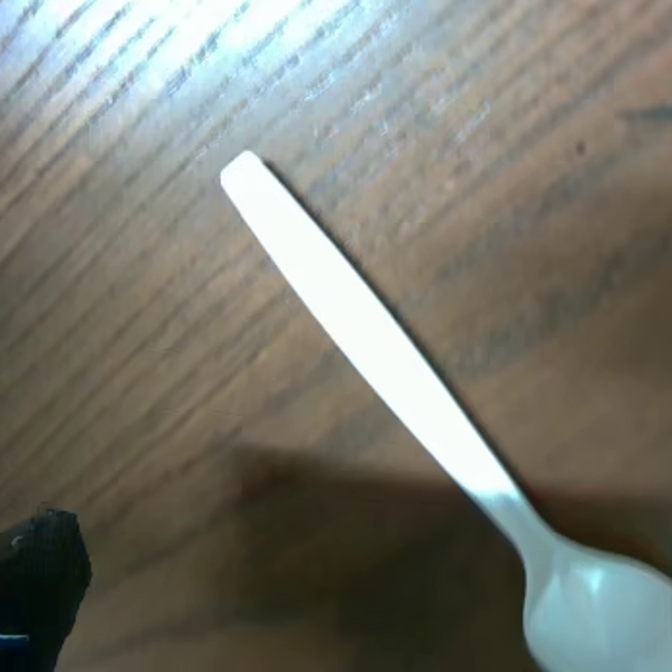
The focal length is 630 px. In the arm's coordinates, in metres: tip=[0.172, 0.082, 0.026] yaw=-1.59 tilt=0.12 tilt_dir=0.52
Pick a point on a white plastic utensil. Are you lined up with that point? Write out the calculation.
White plastic utensil: pixel (605, 626)
Where the gripper would land: (378, 419)
Error right in the image ≈ 0.053 m
Error up in the image ≈ -0.050 m
Image right, in the arm's axes = (cos(yaw), sin(yaw)) = (cos(-1.59), sin(-1.59)) = (-0.019, -1.000)
Image up, in the arm's axes = (-sin(yaw), cos(yaw)) = (1.000, -0.019)
Move = error right × image right + error up × image up = 0.053 × (-0.019, -1.000) + (-0.050) × (1.000, -0.019) = (-0.051, -0.052) m
Target = tip + move = (0.172, 0.082) + (-0.051, -0.052) = (0.121, 0.030) m
Length of the move = √((-0.051)² + (-0.052)²) = 0.073 m
Lined up (within 0.02 m)? 0.073 ≥ 0.02, so no
